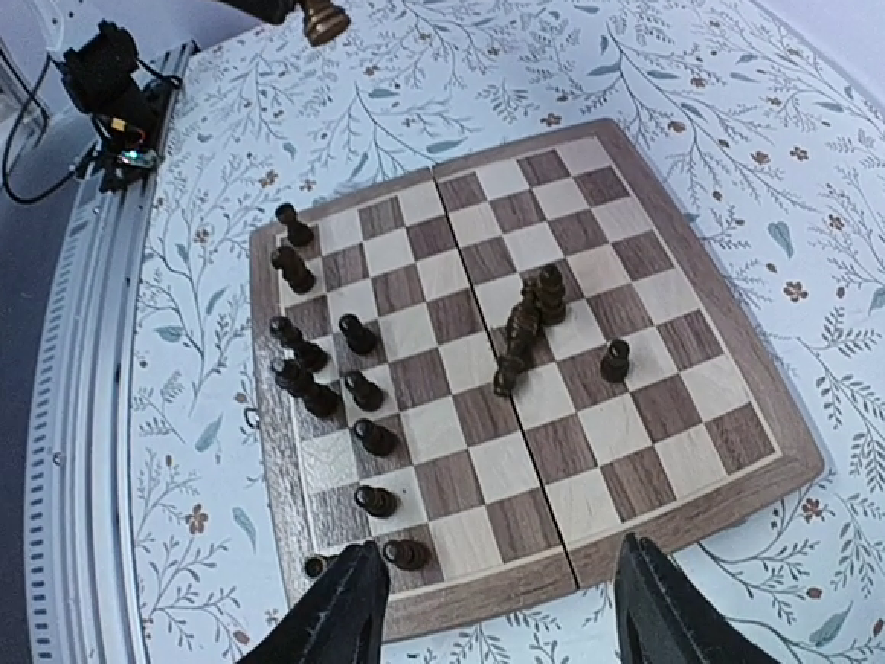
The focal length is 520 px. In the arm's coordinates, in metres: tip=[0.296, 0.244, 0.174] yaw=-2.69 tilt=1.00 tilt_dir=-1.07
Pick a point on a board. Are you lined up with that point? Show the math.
Board: pixel (524, 487)
Spot straight below the gripper: (525, 578)
Error right in the image: about 0.000 m
Error up in the image: about 0.044 m
Image right, in the arm's axes = (cos(yaw), sin(yaw)) = (cos(-2.69), sin(-2.69)) = (-0.900, -0.436)
Image up, in the arm's axes = (-sin(yaw), cos(yaw)) = (0.436, -0.900)
Move = error right * image right + error up * image up = 0.000 * (-0.900, -0.436) + 0.044 * (0.436, -0.900) = (0.019, -0.040) m
Goal = tip + move = (0.296, 0.244) + (0.019, -0.040) = (0.315, 0.204) m
Distance to move = sqrt(0.019^2 + (-0.040)^2) = 0.044 m
Lined up (within 0.02 m)? 0.044 >= 0.02, so no
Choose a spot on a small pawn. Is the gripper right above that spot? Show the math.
Small pawn: pixel (615, 365)
Spot straight below the gripper: (525, 578)
Error right in the image: about 0.049 m
Error up in the image: about 0.099 m
Image right, in the arm's axes = (cos(yaw), sin(yaw)) = (cos(-2.69), sin(-2.69)) = (-0.900, -0.436)
Image up, in the arm's axes = (-sin(yaw), cos(yaw)) = (0.436, -0.900)
Move = error right * image right + error up * image up = 0.049 * (-0.900, -0.436) + 0.099 * (0.436, -0.900) = (-0.001, -0.110) m
Goal = tip + move = (0.296, 0.244) + (-0.001, -0.110) = (0.295, 0.134) m
Distance to move = sqrt((-0.001)^2 + (-0.110)^2) = 0.110 m
Lined up (within 0.02 m)? 0.110 >= 0.02, so no
